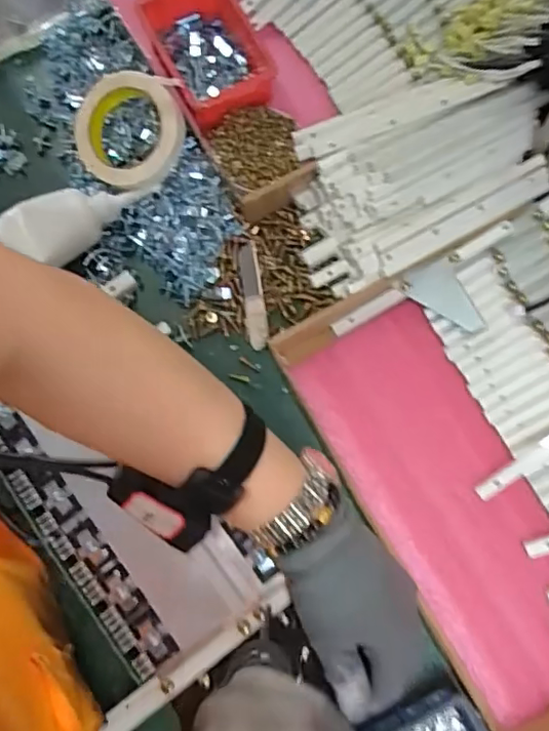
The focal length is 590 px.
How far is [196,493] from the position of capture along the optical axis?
1.159 feet

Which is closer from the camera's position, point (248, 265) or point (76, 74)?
point (248, 265)

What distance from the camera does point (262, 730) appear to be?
180 mm

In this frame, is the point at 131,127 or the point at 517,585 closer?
the point at 517,585

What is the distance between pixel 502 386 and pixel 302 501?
0.29 metres

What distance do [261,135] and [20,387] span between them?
0.44 m

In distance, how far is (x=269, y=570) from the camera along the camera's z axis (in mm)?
421

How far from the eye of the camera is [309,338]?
605mm

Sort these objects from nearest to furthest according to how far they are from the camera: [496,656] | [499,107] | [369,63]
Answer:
1. [496,656]
2. [499,107]
3. [369,63]

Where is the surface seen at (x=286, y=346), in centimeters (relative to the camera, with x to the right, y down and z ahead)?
(1.3, -1.8, 59.7)

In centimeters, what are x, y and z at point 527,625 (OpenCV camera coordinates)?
(23.2, 23.9, 51.7)

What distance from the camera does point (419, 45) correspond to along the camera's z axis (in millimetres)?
631

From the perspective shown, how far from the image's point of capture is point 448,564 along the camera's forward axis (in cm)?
53.5

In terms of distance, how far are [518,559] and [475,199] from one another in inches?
13.71

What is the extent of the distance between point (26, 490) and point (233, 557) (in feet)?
0.54

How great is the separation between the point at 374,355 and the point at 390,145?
0.21m

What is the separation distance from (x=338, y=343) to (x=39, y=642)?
36.6cm

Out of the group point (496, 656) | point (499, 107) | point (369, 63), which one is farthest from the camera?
point (369, 63)

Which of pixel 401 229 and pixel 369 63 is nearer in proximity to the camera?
pixel 401 229

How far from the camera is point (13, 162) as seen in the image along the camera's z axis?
68.1 cm

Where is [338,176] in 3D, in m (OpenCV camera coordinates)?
(0.065, -0.186, 0.597)

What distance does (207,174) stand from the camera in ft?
2.07

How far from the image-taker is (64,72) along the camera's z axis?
708 millimetres
